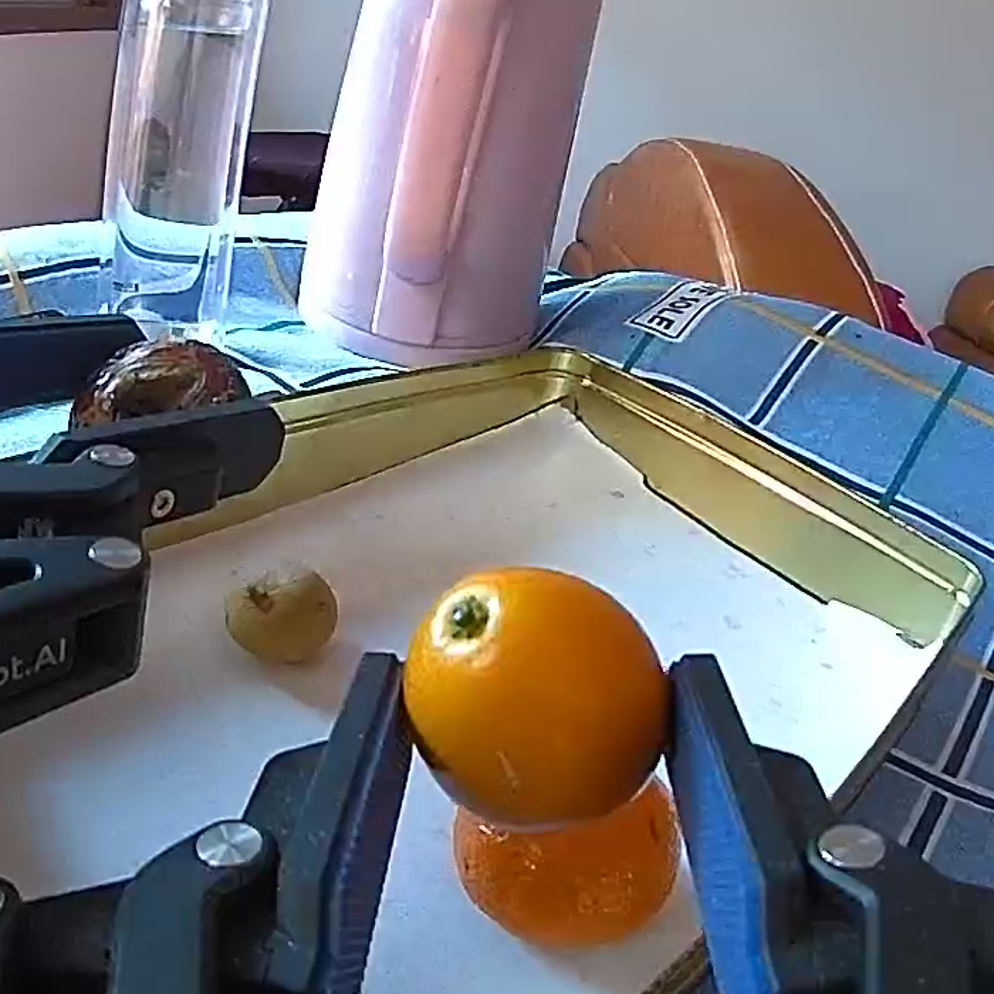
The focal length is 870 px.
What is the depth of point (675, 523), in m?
0.337
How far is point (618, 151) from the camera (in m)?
2.399
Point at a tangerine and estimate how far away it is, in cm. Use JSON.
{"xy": [588, 882], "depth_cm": 15.3}
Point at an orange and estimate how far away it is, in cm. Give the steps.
Location: (533, 683)
Opposite edges: (512, 568), (560, 822)
Size in pixels = √((560 − 512)² + (822 − 568)²) = 258 px
Physical size ≈ 3.2 cm
Depth = focal length × physical size ÷ size in pixels = 870 × 3.2 ÷ 258 = 10.8 cm
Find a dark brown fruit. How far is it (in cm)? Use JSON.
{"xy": [154, 377], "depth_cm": 16.3}
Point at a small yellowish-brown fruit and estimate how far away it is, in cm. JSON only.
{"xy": [280, 614], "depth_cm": 21.8}
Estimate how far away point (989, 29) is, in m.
2.180
